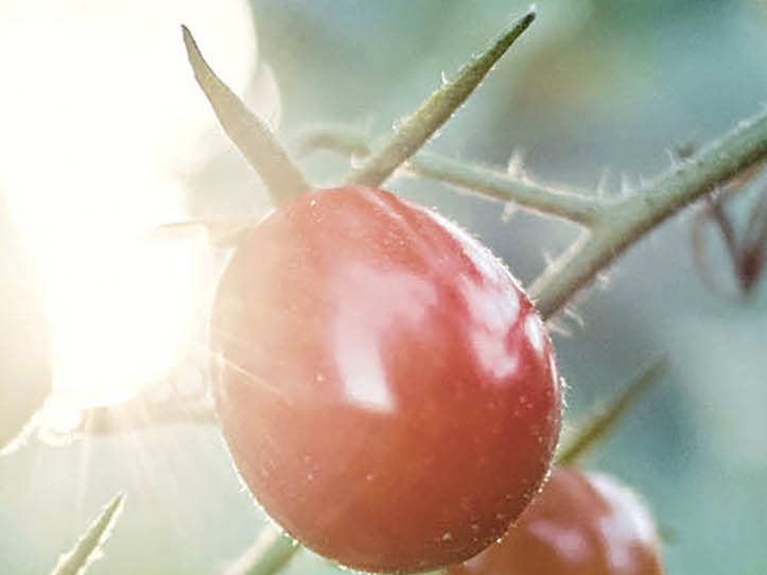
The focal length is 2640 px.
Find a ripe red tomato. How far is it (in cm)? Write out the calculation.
Position in the image: (381, 380)
Endpoints: (285, 204), (472, 552)
Apparent size = sqrt((472 - 285)**2 + (552 - 204)**2) = 395 px
Real size ~ 2.9 cm
Depth = focal length * real size / apparent size = 2640 * 2.9 / 395 = 19.4 cm
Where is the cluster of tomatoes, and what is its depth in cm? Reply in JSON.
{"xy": [345, 471], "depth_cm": 19.4}
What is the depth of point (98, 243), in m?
0.212
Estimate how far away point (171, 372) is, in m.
0.231
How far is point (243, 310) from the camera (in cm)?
19.9
